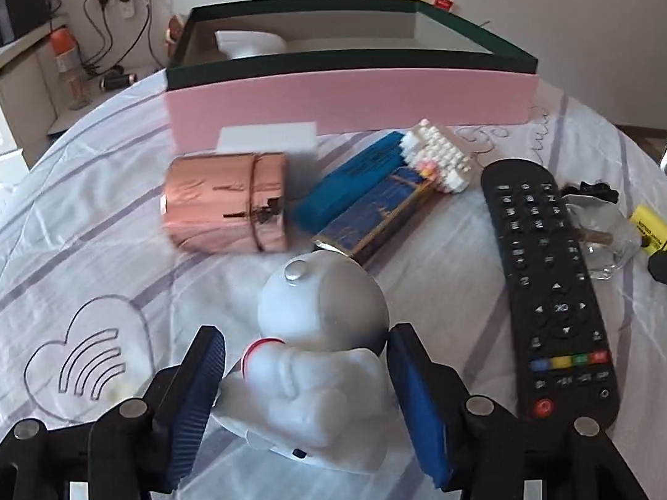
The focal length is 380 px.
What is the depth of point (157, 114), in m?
0.282
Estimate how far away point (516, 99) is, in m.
0.253
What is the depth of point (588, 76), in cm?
148.8
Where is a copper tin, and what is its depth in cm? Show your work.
Location: (219, 204)
Endpoints: (222, 154), (224, 252)
Apparent size = √((224 - 222)² + (252 - 154)²) = 98 px
True size ≈ 4.2 cm
Depth = focal length · true size / apparent size = 380 · 4.2 / 98 = 16.3 cm
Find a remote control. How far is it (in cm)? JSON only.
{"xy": [566, 377], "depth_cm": 10.9}
